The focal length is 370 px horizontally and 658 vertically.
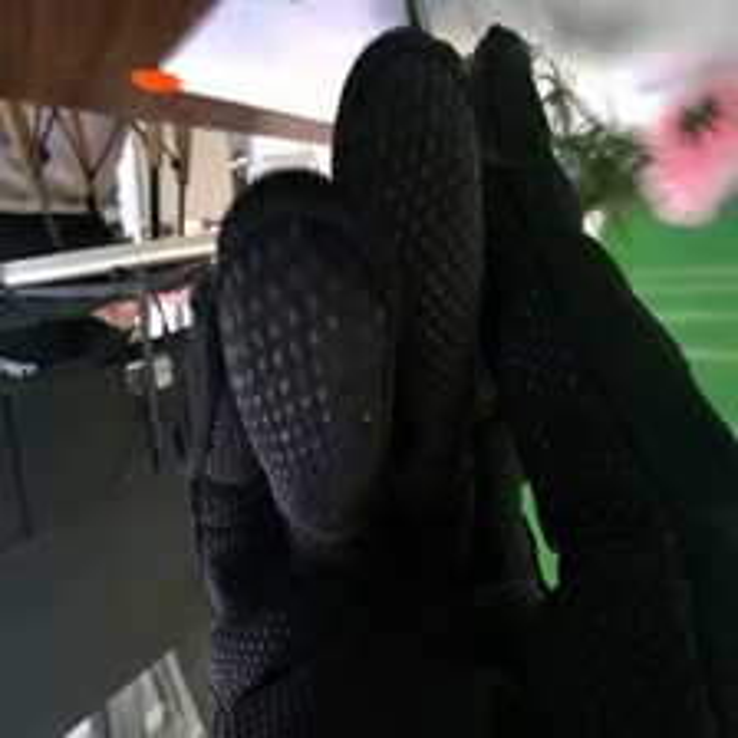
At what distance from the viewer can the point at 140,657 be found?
0.70 meters

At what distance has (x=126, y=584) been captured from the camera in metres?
0.69

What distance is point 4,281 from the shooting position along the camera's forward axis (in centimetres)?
48.3

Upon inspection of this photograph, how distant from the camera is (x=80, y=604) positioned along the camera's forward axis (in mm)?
644

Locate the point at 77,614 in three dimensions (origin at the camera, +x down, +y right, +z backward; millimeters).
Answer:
(242, -513, -641)

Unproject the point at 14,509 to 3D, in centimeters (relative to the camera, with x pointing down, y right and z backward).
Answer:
(12.7, -56.9, -58.8)

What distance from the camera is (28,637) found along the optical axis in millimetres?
596

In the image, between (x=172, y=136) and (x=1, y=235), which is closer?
(x=1, y=235)

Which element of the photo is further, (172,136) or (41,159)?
(172,136)

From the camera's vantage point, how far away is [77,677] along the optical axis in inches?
25.08

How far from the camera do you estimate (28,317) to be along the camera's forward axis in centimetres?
56.6

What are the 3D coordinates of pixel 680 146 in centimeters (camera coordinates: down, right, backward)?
(-5.9, 14.6, -17.5)

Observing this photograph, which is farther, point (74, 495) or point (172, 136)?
point (172, 136)

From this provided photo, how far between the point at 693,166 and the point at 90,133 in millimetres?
918

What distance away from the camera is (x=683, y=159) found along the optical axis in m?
0.17

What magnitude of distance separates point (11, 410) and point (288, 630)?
761mm

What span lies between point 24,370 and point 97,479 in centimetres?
14.6

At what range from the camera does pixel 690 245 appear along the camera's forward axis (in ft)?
3.40

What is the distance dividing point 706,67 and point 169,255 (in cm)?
63.7

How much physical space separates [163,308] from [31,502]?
0.924ft

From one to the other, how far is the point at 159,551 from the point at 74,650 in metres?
0.15
